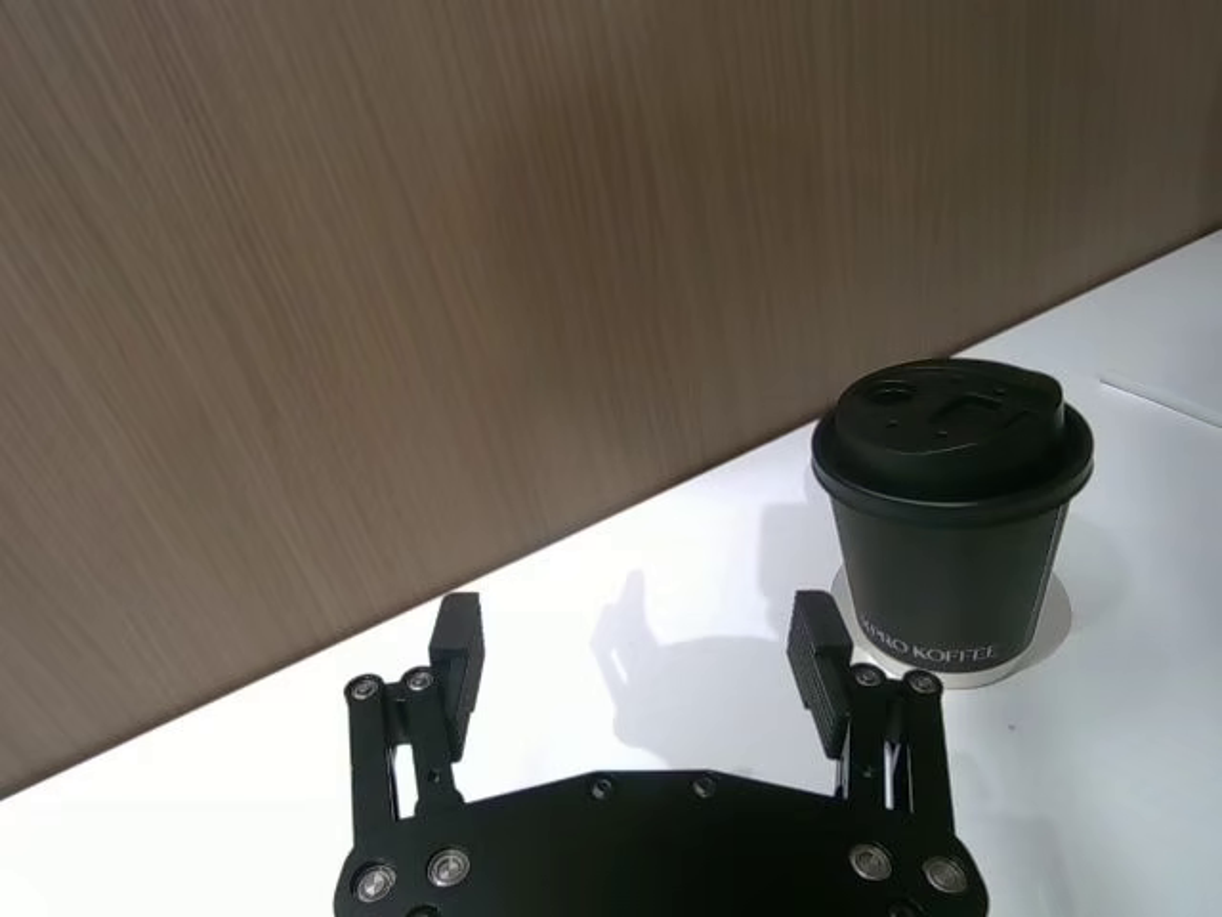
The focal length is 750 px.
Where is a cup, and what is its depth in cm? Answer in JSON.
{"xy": [949, 516], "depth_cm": 22.4}
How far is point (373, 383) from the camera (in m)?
0.34
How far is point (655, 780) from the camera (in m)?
0.12
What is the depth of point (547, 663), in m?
0.35
